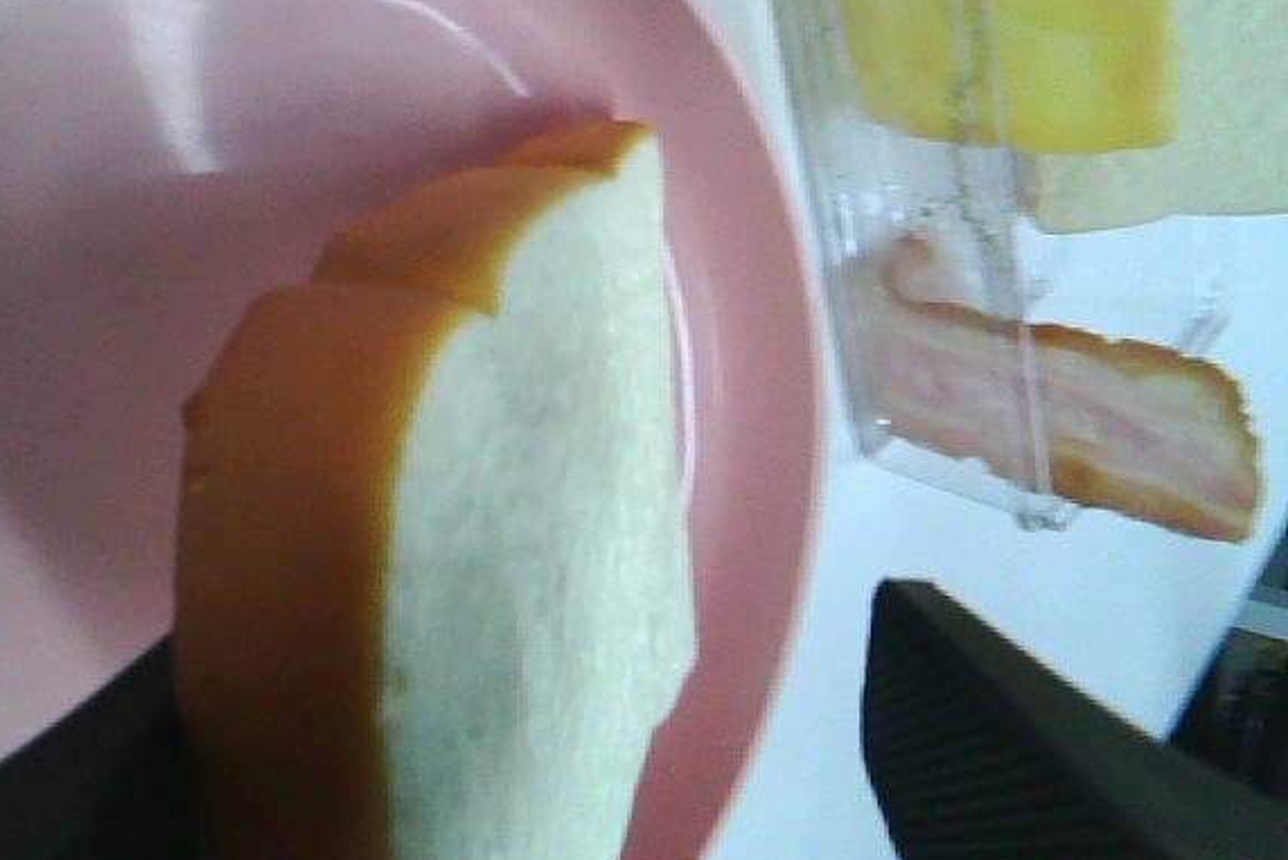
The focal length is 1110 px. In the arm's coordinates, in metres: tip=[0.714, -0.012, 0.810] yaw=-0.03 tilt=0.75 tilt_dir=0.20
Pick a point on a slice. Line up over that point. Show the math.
Slice: pixel (438, 635)
Spot straight below the gripper: (239, 501)
Offset right in the image ≈ -0.024 m, after correcting for the viewing angle (in raw pixels, the point is right of the landing spot)
Offset up in the image ≈ 0.015 m, after correcting for the viewing angle (in raw pixels, the point is below the landing spot)
Image right, in the arm's axes = (cos(yaw), sin(yaw)) = (cos(-0.03), sin(-0.03)) = (1.000, -0.030)
Image up, in the arm's axes = (-sin(yaw), cos(yaw)) = (0.030, 1.000)
Move = offset right · image right + offset up · image up = -0.024 · (1.000, -0.030) + 0.015 · (0.030, 1.000) = (-0.024, 0.016) m
Target = tip + move = (0.714, -0.012) + (-0.024, 0.016) = (0.690, 0.004) m
Distance to move = √((-0.024)² + 0.016²) = 0.029 m
Lined up before moving (within 0.02 m)? 0.029 ≥ 0.02, so no
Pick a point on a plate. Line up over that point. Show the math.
Plate: pixel (127, 95)
Spot straight below the gripper: (239, 501)
Offset right in the image ≈ -0.013 m
Offset up in the image ≈ 0.061 m
Image right, in the arm's axes = (cos(yaw), sin(yaw)) = (cos(-0.03), sin(-0.03)) = (1.000, -0.030)
Image up, in the arm's axes = (-sin(yaw), cos(yaw)) = (0.030, 1.000)
Move = offset right · image right + offset up · image up = -0.013 · (1.000, -0.030) + 0.061 · (0.030, 1.000) = (-0.011, 0.061) m
Target = tip + move = (0.714, -0.012) + (-0.011, 0.061) = (0.703, 0.049) m
Distance to move = √((-0.011)² + 0.061²) = 0.062 m
Lined up before moving (within 0.02 m)? 0.062 ≥ 0.02, so no
